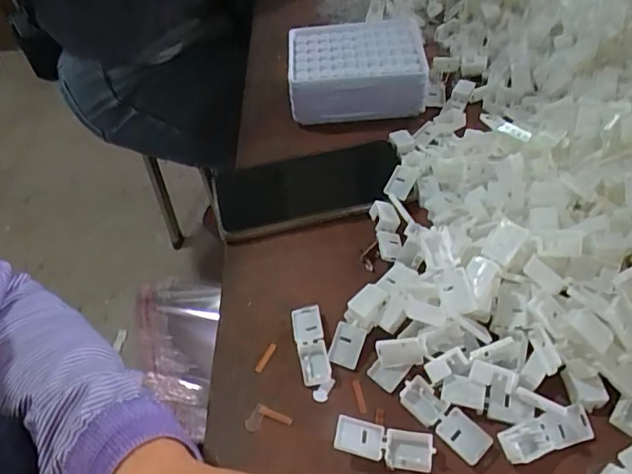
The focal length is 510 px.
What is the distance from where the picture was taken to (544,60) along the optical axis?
0.531 m

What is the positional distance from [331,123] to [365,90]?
0.054 m

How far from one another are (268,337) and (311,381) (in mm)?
45

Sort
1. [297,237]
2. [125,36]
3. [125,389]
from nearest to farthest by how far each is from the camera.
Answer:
[125,389] → [297,237] → [125,36]

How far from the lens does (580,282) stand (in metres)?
0.320

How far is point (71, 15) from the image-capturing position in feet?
2.577

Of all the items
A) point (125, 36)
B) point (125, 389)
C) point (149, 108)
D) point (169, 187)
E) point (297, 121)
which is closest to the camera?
point (125, 389)

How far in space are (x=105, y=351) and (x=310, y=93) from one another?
1.003ft

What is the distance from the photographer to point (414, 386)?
316 millimetres

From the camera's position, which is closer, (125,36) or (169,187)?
(125,36)

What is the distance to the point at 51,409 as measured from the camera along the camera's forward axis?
255mm

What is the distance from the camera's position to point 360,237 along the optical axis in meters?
0.408

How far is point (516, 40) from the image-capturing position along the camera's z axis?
0.548m

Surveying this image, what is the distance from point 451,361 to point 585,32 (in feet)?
1.246

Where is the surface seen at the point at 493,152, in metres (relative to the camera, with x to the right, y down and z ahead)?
(0.146, -0.070, 0.417)

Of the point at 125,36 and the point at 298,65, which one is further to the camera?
the point at 125,36

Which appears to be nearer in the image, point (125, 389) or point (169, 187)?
point (125, 389)

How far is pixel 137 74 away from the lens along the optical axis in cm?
85.1

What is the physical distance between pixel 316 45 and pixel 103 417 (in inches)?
16.29

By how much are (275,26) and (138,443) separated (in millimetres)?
637

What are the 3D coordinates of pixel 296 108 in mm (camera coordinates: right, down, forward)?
(-20, -129, 509)

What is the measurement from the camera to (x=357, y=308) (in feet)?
1.109

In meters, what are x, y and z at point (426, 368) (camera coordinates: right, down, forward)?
(0.069, 0.081, 0.314)
